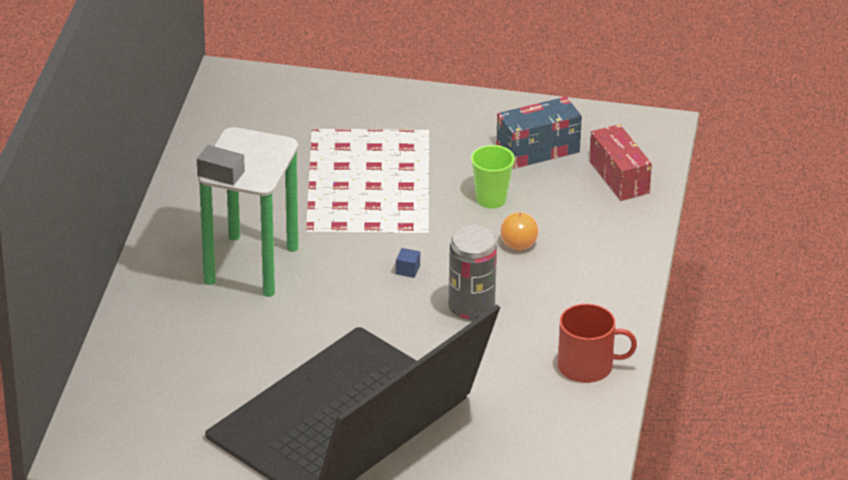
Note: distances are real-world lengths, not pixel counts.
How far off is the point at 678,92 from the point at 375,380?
1901 millimetres

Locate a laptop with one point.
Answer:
(336, 382)

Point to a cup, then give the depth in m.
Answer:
[492,175], 5.134 m

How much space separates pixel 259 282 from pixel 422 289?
274 mm

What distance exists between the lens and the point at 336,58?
6.610 m

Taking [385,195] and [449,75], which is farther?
[449,75]

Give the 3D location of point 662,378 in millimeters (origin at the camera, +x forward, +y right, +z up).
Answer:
(5780, 461, -267)

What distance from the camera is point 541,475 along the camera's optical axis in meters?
4.663

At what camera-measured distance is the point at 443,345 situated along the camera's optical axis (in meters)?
4.562

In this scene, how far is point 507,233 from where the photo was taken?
5071mm

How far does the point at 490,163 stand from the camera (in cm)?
520.0

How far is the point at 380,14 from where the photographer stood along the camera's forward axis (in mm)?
6747

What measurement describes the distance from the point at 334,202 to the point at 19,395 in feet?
2.812

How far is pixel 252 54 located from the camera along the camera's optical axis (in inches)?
260.57

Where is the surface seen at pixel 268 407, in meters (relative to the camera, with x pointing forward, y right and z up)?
(4.762, -0.247, -0.267)

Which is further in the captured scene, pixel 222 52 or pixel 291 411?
pixel 222 52

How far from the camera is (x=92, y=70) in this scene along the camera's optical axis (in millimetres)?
4742

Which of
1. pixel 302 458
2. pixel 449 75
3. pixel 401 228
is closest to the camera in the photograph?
pixel 302 458

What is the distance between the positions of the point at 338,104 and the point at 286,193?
44.9 centimetres
